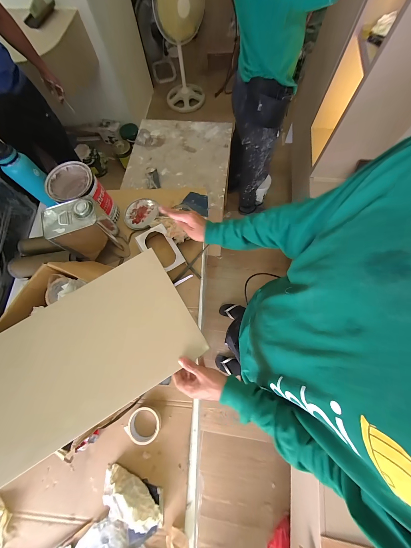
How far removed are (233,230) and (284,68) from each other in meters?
0.879

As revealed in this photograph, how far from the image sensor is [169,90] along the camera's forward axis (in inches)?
83.93

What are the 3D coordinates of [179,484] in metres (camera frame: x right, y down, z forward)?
(-0.071, 0.588, 0.560)

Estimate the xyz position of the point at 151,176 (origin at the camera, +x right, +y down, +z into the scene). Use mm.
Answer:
(-288, -526, 1079)

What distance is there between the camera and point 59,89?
3.622 feet

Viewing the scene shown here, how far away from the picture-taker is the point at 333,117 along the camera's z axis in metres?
1.234

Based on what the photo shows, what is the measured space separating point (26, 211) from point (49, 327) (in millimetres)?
596

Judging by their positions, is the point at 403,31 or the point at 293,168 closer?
the point at 403,31

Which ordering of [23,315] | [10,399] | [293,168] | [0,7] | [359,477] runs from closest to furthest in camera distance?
[359,477] < [10,399] < [23,315] < [0,7] < [293,168]

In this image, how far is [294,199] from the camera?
2.082 metres

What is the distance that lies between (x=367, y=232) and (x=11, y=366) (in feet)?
2.432

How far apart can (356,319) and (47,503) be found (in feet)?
3.100

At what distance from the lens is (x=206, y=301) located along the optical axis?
60.25 inches

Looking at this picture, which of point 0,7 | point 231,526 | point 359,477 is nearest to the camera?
point 359,477

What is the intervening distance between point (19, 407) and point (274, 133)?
1417 mm

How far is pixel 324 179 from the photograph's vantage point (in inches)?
47.87

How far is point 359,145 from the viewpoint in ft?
3.502

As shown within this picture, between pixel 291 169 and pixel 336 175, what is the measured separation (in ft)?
2.616

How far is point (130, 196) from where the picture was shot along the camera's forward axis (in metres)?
0.873

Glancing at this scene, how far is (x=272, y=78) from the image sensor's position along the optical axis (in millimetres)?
834

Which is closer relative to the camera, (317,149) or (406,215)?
(406,215)

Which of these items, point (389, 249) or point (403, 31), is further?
point (403, 31)

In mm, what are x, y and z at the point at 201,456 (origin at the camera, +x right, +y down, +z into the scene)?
(-22, 1101, 1212)
